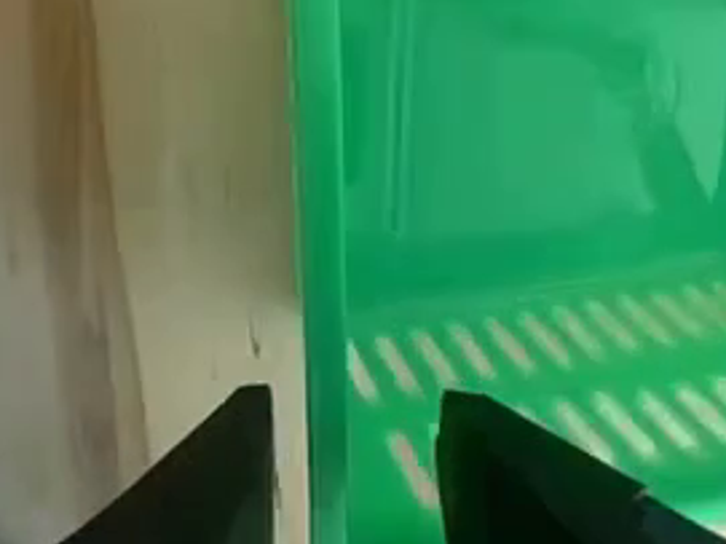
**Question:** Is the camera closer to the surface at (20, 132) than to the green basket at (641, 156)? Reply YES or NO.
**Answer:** YES

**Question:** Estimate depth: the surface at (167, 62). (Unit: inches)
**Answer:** The camera is 5.8 inches from the surface at (167, 62).

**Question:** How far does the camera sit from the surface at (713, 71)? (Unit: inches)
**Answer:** Maybe 7.1 inches.

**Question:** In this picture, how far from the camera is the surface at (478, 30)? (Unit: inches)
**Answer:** I'd say 6.3 inches.

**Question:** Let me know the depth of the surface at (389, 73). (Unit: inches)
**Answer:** It's roughly 6.2 inches from the lens.

